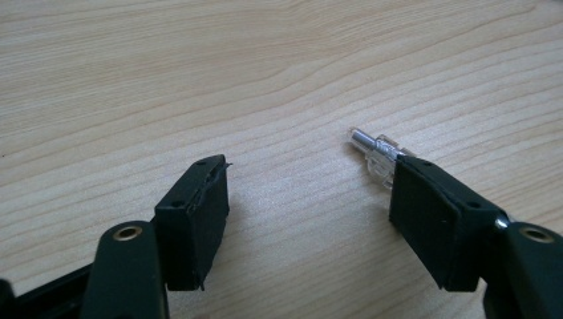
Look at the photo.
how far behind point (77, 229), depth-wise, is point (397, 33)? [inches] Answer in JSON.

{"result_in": 2.2}

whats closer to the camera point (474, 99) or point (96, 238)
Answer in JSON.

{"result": "point (96, 238)"}

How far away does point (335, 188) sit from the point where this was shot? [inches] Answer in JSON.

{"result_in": 4.4}

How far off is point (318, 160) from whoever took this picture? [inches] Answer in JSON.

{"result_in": 4.6}

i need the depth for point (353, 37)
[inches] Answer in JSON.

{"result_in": 6.2}

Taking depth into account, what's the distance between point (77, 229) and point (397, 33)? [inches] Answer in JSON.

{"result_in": 6.9}

